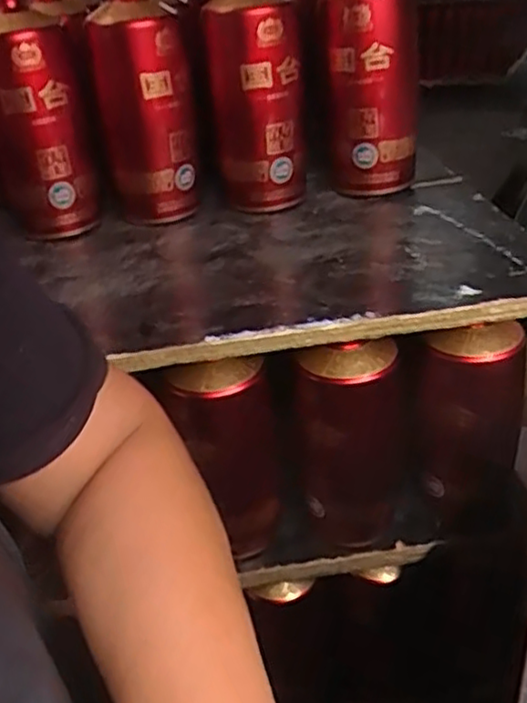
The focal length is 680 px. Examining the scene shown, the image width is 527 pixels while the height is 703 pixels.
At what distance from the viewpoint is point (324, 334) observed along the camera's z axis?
1.397 feet

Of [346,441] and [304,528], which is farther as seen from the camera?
[304,528]

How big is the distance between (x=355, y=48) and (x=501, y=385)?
29.8 cm

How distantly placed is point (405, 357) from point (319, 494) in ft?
0.42

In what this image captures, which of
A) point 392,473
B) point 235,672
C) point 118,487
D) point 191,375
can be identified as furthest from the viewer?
point 392,473

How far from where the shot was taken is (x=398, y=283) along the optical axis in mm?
472

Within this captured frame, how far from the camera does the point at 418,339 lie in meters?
0.49

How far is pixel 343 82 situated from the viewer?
0.58 meters

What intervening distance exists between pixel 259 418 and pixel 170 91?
0.914ft

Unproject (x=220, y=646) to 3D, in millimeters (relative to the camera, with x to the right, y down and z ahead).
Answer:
(-16, 108, 255)

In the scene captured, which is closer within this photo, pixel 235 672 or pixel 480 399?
pixel 235 672

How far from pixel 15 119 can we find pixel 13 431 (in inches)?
14.54

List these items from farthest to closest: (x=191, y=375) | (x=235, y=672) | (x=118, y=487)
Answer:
1. (x=191, y=375)
2. (x=118, y=487)
3. (x=235, y=672)

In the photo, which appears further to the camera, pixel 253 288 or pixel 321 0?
pixel 321 0

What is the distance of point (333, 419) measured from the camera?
0.48 metres

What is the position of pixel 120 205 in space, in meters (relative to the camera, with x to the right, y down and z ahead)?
(-0.130, -0.133, 0.612)

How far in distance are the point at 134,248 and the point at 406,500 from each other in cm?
30.2

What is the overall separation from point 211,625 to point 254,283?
272 millimetres

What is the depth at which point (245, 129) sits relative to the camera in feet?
1.90

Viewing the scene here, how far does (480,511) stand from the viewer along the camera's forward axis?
0.56 meters

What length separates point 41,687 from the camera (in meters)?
0.22

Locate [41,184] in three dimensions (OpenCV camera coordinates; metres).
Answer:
(-0.187, -0.141, 0.567)

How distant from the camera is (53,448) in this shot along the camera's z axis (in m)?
0.29
